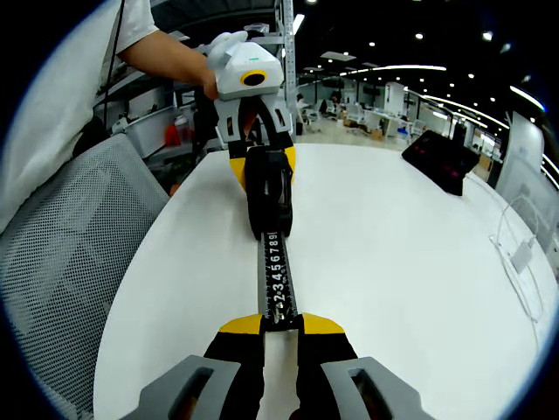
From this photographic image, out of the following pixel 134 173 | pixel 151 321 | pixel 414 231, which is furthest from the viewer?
pixel 134 173

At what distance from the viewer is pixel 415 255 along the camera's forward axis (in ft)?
0.546

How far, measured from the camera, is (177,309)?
0.418ft

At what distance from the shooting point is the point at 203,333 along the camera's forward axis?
0.114 metres

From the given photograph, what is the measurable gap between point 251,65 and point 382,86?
604.8 cm

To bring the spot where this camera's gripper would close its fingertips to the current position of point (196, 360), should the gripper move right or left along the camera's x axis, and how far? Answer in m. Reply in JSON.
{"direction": "left", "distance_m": 0.036}

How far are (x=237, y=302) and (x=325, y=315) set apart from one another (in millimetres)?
71

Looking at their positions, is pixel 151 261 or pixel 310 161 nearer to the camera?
pixel 151 261

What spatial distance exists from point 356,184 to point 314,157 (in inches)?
5.45

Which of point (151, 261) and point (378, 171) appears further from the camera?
point (378, 171)

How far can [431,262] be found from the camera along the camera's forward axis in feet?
0.508

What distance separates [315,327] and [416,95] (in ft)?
20.200

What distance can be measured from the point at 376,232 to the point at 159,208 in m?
0.342

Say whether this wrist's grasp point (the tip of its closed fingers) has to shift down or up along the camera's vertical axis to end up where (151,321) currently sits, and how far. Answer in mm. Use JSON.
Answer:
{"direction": "down", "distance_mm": 24}

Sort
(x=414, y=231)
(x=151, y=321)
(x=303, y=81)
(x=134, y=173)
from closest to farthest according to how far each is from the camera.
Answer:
1. (x=151, y=321)
2. (x=414, y=231)
3. (x=134, y=173)
4. (x=303, y=81)

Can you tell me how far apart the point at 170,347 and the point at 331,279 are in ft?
0.485

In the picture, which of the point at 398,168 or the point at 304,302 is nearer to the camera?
the point at 304,302

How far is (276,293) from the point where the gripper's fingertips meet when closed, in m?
0.013

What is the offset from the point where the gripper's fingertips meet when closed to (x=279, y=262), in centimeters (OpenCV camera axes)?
(-0.6, -2.8, 3.0)

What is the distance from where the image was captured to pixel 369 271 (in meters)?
0.157

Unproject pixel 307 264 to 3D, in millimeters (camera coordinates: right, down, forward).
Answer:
(24, 39, 167)

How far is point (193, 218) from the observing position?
224 millimetres

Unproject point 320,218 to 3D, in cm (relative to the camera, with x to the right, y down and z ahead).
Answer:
(4.7, -0.5, 22.0)

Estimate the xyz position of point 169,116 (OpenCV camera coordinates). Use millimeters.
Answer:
(-785, -734, 958)

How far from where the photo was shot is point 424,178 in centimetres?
32.6

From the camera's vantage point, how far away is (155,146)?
37.19 inches

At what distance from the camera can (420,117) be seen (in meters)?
3.495
